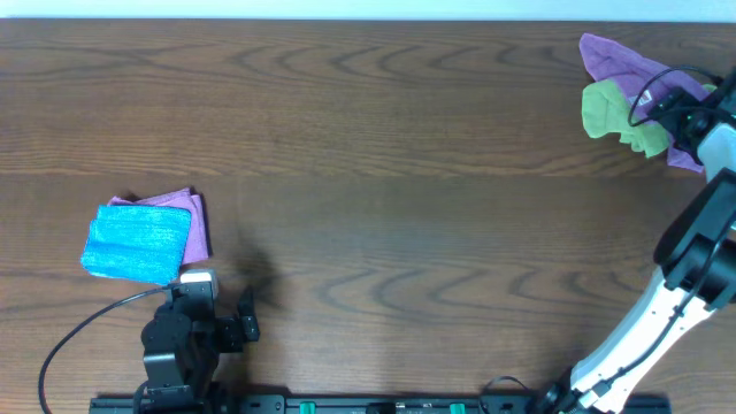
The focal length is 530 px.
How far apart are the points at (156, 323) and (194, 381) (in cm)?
8.7
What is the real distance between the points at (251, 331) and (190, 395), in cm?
15.3
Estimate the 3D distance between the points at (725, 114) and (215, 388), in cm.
77.9
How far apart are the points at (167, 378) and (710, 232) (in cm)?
61.5
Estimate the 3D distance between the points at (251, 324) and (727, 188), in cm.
60.6
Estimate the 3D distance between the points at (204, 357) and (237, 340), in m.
0.067
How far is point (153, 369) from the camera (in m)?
0.584
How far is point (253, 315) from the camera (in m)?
0.744
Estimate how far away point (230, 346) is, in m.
0.740
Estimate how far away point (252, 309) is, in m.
0.738
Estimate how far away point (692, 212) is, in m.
0.580
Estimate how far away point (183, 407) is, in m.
0.621
